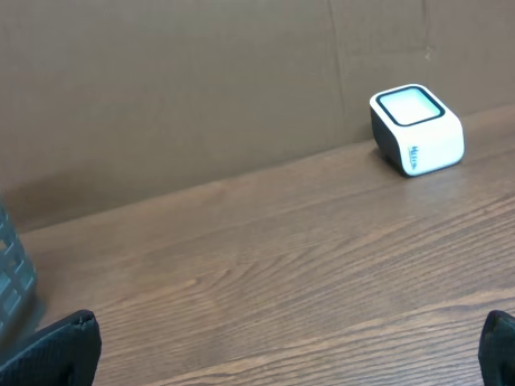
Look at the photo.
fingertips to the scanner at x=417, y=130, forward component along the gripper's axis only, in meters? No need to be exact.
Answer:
0.39 meters
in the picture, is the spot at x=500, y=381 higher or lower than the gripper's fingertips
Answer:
lower
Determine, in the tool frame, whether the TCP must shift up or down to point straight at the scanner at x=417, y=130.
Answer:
down
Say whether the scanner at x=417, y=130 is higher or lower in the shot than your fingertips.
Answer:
higher
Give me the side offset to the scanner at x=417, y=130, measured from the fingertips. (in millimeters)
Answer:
174 millimeters to the right
